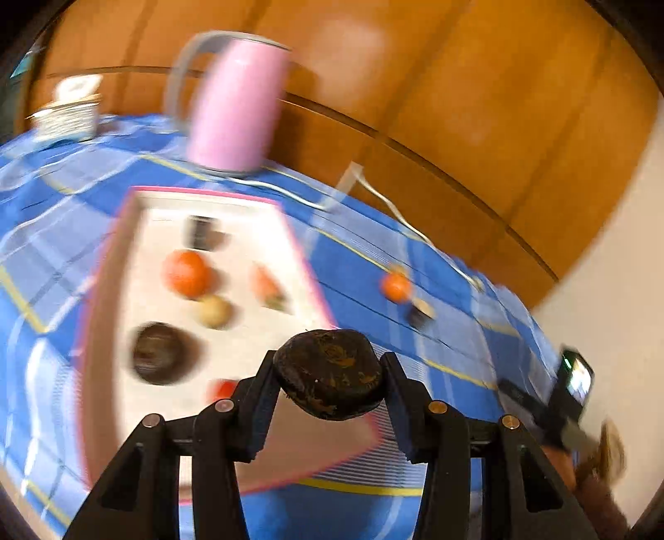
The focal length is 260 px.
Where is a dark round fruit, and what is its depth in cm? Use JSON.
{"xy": [330, 374], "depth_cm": 9.6}
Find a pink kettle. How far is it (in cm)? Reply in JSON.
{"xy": [236, 107], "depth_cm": 28.8}
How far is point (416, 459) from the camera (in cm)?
6.1
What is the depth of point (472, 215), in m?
0.55
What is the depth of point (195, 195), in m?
0.26
